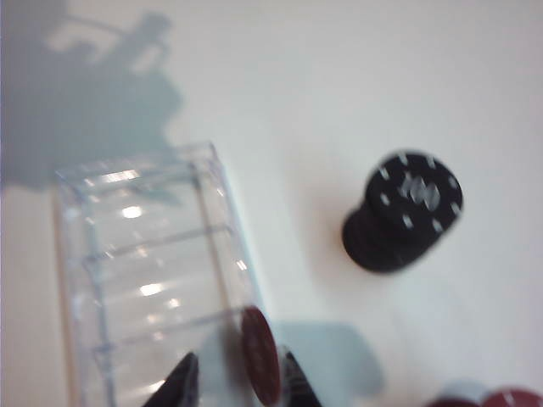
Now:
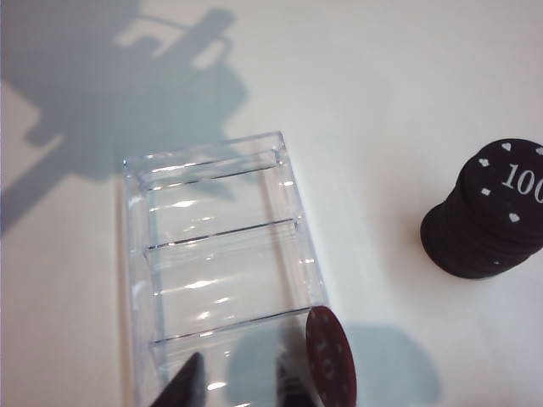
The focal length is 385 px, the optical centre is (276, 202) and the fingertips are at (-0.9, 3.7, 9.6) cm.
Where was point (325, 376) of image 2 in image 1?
[257, 370]
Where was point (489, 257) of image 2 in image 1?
[395, 256]
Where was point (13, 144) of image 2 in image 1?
out of view
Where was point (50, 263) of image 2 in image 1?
out of view
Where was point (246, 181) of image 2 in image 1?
[181, 189]
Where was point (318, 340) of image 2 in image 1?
[250, 338]
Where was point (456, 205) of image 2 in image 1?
[364, 210]
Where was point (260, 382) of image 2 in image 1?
[204, 380]
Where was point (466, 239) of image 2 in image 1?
[374, 240]
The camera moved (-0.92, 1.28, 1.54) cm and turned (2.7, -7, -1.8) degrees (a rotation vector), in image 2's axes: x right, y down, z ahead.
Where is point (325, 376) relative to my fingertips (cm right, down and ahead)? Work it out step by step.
In image 1: (257, 370)
Lens distortion: small
With the camera's turn undone = (257, 370) rotated by (-2.7, 7, 1.8) degrees = (299, 392)
Disparity in x = 299 - 325 = -26 px
Pixels from centre = 299 - 276 = 23 px
Depth = (focal length · move right - pixels from centre · move ahead) / disparity = (385 · (-0.92) - 23 · 1.54) / (-26) = (-354.2 - 35.42) / (-26) = -389.62 / (-26) = 15.0 cm
Right of the camera = (x - centre x) · depth / focal length = (325 - 276) · 15.0 / 385 = 1.9 cm
Down from the camera = (y - centre y) · depth / focal length = (376 - 202) · 15.0 / 385 = 6.8 cm
Offset = (right, down, depth) - fingertips = (1.9, 6.8, 15.0) - (-0.9, 3.7, 9.6) = (2.8, 3.1, 5.4) cm
Would closing now pinch that exact spot? no
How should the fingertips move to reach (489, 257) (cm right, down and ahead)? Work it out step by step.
In image 1: (395, 256)
Lens distortion: small
With the camera's turn undone = (395, 256) rotated by (-2.7, 7, 1.8) degrees = (448, 282)
Disparity in x = 448 - 489 = -41 px
Pixels from centre = 448 - 276 = 172 px
Depth = (focal length · move right - pixels from centre · move ahead) / disparity = (385 · (-0.92) - 172 · 1.54) / (-41) = (-354.2 - 264.88) / (-41) = -619.08 / (-41) = 15.1 cm
Right of the camera = (x - centre x) · depth / focal length = (489 - 276) · 15.1 / 385 = 8.4 cm
Down from the camera = (y - centre y) · depth / focal length = (257 - 202) · 15.1 / 385 = 2.2 cm
Offset = (right, down, depth) - fingertips = (8.4, 2.2, 15.1) - (-0.9, 3.7, 9.6) = (9.3, -1.5, 5.5) cm
Would closing now pinch that exact spot? no
